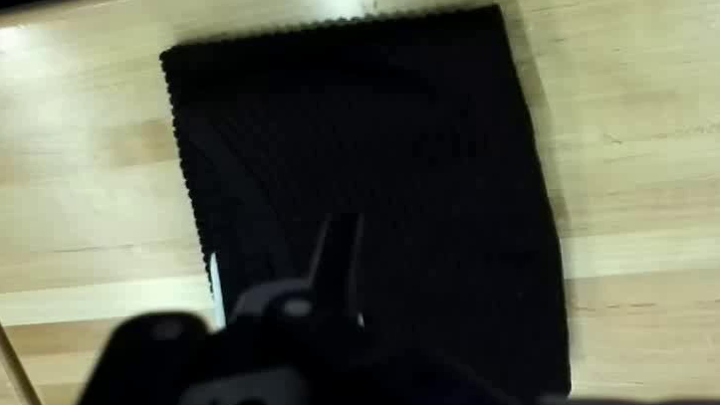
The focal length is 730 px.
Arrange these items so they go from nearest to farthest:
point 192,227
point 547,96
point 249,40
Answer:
point 547,96, point 249,40, point 192,227

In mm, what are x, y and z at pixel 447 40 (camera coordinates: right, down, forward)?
(43, -80, 354)

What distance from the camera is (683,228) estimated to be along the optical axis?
37.9cm

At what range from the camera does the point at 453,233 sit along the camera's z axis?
0.390m

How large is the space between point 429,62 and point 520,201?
0.289 feet

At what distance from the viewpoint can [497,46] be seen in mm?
350

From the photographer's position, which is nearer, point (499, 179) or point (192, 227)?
point (499, 179)

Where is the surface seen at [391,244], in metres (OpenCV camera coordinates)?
(0.018, 0.023, 0.399)

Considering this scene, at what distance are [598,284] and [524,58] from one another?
13.9 cm

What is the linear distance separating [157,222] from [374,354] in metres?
0.392

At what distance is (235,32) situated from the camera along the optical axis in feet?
1.298

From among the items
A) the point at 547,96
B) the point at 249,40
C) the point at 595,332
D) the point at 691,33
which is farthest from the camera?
the point at 595,332

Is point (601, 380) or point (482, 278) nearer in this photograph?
point (482, 278)

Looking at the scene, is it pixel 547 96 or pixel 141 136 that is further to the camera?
pixel 141 136

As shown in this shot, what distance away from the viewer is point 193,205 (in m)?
0.419

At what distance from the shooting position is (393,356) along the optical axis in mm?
97

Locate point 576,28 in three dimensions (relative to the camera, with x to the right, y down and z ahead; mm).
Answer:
(106, -86, 347)

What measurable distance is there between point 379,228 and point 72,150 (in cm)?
20.0

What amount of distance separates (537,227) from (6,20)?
1.055 ft

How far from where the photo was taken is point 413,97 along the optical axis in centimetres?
36.7

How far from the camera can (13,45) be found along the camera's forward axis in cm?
43.6

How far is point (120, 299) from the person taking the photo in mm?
505

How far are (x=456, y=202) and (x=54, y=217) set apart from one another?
0.871 feet
